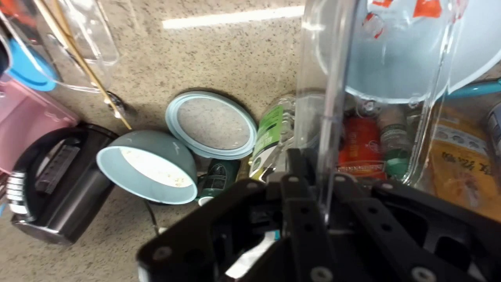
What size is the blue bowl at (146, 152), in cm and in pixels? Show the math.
Real span: about 19.5 cm
Edges: (103, 148), (196, 179)
Apparent span = sqrt((196 - 103)^2 + (179 - 148)^2) = 98 px
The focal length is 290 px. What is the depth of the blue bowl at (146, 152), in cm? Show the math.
Distance = focal length * real span / apparent span = 290 * 19.5 / 98 = 57.7 cm
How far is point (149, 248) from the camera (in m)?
0.087
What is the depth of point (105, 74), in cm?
53.5
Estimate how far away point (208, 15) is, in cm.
40.3
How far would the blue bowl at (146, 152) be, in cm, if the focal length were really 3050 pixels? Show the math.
Distance = focal length * real span / apparent span = 3050 * 19.5 / 98 = 606.9 cm
